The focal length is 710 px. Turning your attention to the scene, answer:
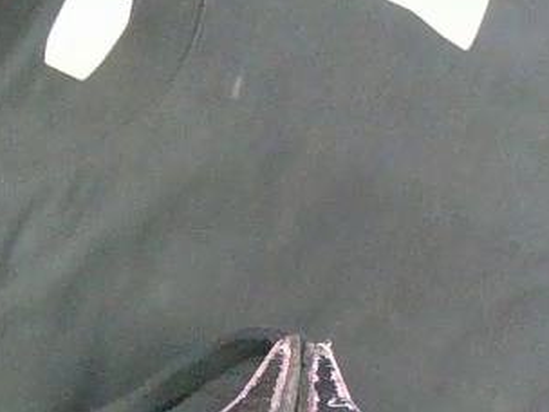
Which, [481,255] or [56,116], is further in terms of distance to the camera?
[481,255]

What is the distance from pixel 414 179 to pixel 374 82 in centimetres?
4.7

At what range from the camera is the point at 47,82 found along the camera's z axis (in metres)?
0.279

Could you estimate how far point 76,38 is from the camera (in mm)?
281

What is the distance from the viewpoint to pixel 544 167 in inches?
13.49

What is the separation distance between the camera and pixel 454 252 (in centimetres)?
32.3

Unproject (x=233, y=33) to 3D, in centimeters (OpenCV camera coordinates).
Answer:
(-1.6, -7.1, 30.3)

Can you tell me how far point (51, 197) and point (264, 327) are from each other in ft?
0.321

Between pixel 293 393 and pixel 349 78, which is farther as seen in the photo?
pixel 349 78

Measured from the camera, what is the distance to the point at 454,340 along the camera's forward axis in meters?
0.319

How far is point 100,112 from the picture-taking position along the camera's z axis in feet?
0.932

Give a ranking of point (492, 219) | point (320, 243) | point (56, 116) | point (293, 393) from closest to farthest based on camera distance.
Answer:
1. point (293, 393)
2. point (56, 116)
3. point (320, 243)
4. point (492, 219)

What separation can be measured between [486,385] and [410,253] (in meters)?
0.074

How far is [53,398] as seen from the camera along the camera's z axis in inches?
10.54

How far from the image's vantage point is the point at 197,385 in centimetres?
28.2

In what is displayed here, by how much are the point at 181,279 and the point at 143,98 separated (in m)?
0.073

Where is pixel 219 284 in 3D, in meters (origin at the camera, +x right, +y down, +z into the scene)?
(-0.022, 0.032, 0.291)

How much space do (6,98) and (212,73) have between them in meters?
0.079

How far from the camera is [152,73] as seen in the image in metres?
0.291

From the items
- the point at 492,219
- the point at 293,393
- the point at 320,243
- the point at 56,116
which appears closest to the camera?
the point at 293,393

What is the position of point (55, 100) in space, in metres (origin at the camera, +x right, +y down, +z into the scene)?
(-0.082, -0.039, 0.279)

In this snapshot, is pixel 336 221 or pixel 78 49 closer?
pixel 78 49

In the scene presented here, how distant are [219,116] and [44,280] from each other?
0.095m
